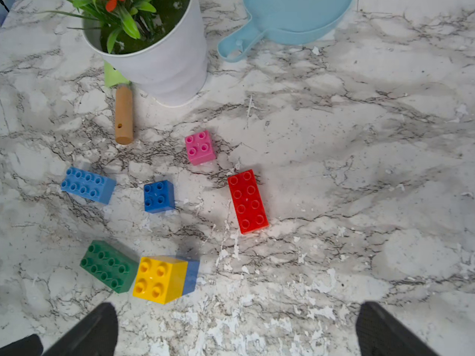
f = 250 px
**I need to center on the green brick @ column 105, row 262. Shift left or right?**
left

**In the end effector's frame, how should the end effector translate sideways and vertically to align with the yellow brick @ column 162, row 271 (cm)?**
left 6.0cm, down 8.1cm

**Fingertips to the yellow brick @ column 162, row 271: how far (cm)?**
14.1cm

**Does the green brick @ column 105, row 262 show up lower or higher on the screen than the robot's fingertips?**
higher

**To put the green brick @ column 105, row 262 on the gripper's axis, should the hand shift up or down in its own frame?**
down

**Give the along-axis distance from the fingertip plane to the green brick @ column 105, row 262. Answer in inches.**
6.3in

